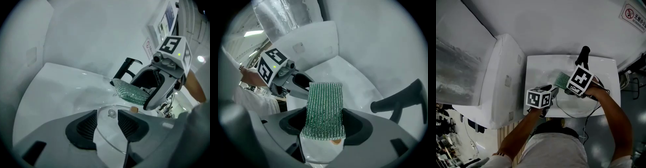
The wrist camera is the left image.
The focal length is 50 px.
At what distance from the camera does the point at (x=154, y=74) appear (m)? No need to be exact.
0.12 m

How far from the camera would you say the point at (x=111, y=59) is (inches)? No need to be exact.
13 in

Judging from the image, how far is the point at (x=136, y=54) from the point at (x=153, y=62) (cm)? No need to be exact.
32 cm

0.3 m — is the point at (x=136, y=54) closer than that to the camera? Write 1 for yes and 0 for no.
0

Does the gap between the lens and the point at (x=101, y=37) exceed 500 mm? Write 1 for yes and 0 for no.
0

